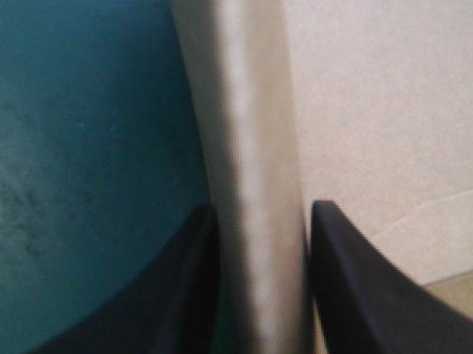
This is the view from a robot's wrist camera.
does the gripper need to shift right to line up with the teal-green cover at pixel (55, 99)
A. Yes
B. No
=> B
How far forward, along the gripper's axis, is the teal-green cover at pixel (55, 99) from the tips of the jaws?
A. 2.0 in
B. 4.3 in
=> A
